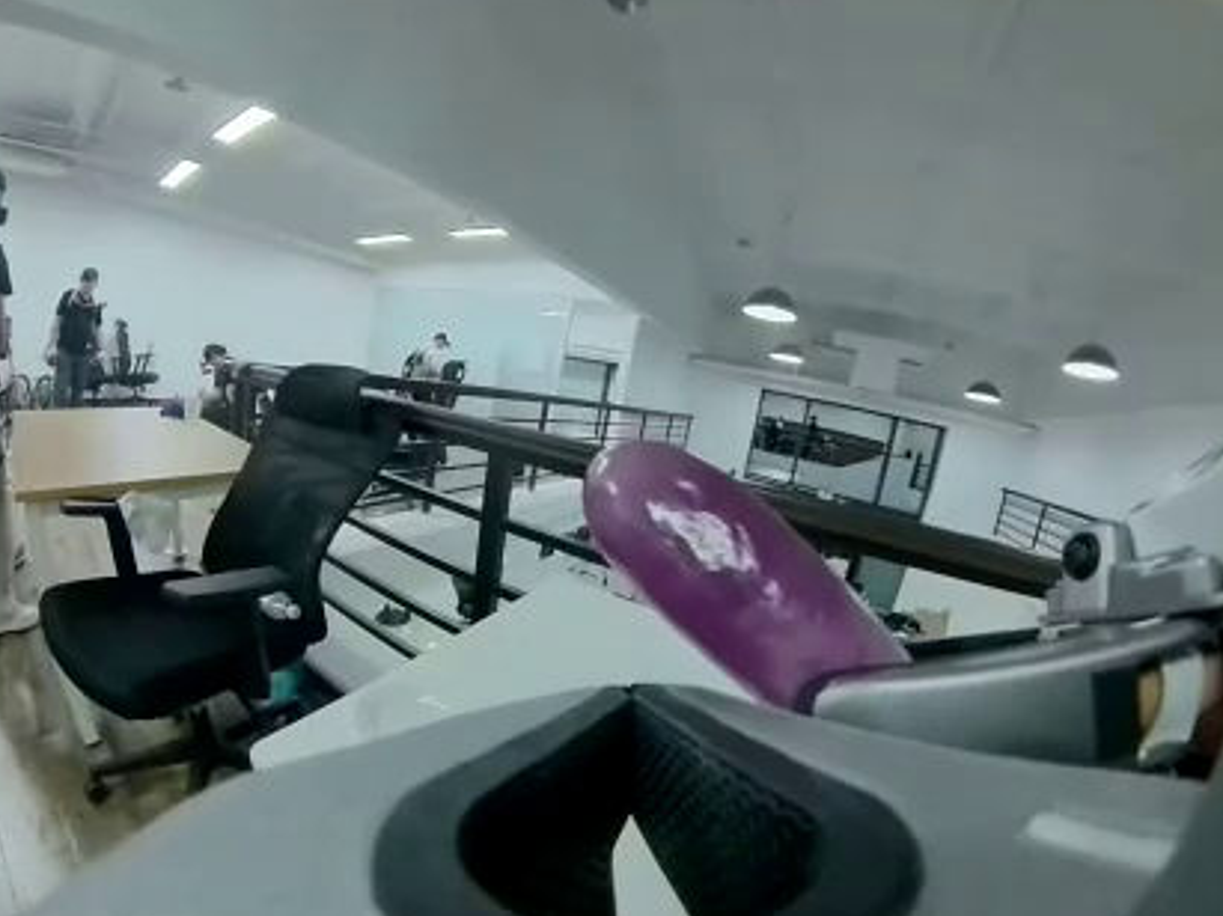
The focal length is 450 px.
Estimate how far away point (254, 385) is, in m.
1.548
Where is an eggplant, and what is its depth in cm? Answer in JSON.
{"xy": [721, 569], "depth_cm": 12.2}
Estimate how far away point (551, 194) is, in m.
3.078
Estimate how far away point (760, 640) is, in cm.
11.5
